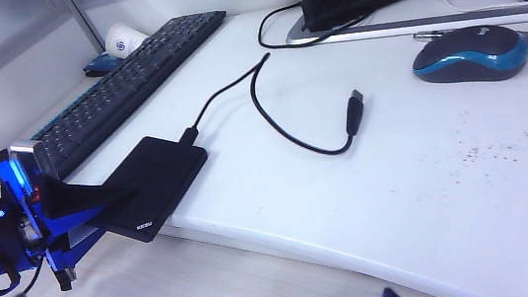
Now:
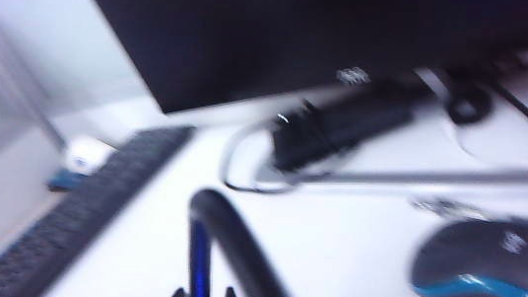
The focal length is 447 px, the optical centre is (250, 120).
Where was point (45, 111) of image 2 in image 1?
[82, 4]
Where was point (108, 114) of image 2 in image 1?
[146, 4]
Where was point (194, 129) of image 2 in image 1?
[225, 14]
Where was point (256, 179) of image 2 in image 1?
[291, 38]
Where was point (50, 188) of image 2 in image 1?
[88, 74]
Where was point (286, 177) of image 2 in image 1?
[315, 34]
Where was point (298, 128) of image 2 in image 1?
out of view
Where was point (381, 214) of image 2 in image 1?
[391, 46]
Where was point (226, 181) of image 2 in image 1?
[264, 43]
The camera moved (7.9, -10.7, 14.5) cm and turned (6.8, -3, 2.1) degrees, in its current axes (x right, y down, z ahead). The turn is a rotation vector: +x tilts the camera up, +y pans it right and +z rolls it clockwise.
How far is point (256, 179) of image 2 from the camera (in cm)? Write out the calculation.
In image 1: (291, 38)
Lens distortion: small
Without the rotation = (291, 38) rotated by (-6.8, 3, -2.1) degrees = (312, 90)
Shift in y = 90 - 179 = -89 px
Pixels from centre = 90 - 120 = -30 px
Depth = (focal length * move down - pixels from centre * move ahead) / shift = (447 * (-10.7) - (-30) * 14.5) / (-89) = (-4782.9 - (-435)) / (-89) = -4347.9 / (-89) = 48.9 cm
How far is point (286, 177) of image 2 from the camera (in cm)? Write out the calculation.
In image 1: (315, 34)
Lens distortion: small
Without the rotation = (315, 34) rotated by (-6.8, 3, -2.1) degrees = (336, 85)
Shift in y = 85 - 177 = -92 px
Pixels from centre = 85 - 120 = -35 px
Depth = (focal length * move down - pixels from centre * move ahead) / shift = (447 * (-10.7) - (-35) * 14.5) / (-92) = (-4782.9 - (-507.5)) / (-92) = -4275.4 / (-92) = 46.5 cm
